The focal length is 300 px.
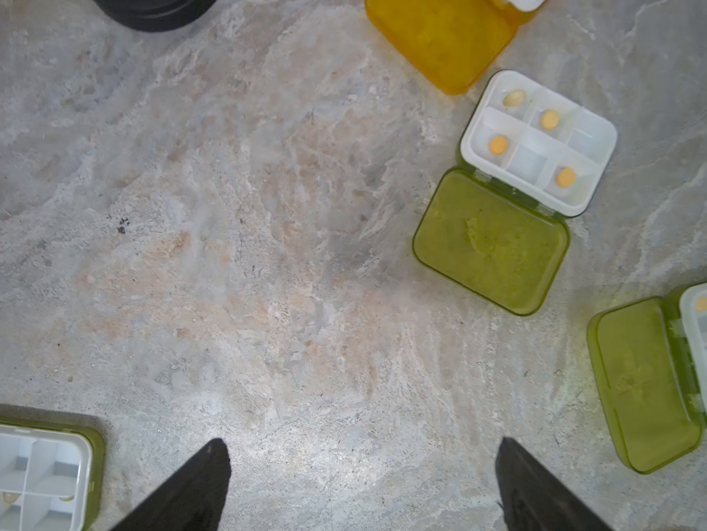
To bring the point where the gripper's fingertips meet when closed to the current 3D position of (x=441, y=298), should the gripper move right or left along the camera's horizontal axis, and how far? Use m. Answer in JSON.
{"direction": "right", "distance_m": 0.062}

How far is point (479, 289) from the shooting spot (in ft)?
0.707

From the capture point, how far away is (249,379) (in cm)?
21.5

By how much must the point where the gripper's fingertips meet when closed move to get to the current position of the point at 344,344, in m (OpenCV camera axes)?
(-0.008, -0.001, 0.123)

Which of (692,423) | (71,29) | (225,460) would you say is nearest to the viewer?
(225,460)

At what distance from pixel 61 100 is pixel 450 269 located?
0.317 metres

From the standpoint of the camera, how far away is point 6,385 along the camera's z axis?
21.9 cm

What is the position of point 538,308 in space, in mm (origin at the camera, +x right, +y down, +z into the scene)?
(132, 29, 209)

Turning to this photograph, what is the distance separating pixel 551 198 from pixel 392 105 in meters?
0.130

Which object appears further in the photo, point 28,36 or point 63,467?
point 28,36

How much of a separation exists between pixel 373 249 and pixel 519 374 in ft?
0.444

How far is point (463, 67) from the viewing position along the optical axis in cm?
22.9

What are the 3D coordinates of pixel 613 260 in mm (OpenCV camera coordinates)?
(191, -3, 216)

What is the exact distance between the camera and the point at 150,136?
232 millimetres

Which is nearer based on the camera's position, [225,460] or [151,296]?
[225,460]

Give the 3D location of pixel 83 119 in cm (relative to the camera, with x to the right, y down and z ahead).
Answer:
(-20.5, -10.3, 23.4)

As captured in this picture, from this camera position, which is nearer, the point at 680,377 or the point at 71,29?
the point at 680,377

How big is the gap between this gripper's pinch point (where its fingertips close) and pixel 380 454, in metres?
0.138

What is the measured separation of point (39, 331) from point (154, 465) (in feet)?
0.418

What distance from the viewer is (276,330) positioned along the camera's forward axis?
0.218 meters

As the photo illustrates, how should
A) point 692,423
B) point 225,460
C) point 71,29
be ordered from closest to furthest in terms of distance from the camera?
point 225,460, point 692,423, point 71,29

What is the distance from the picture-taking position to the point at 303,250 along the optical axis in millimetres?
222

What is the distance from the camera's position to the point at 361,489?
207mm

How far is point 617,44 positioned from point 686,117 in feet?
0.234

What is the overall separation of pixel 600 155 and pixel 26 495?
470 millimetres

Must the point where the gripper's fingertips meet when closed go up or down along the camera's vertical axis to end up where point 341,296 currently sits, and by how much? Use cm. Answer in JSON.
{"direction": "up", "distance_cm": 3.3}

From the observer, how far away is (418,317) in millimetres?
216
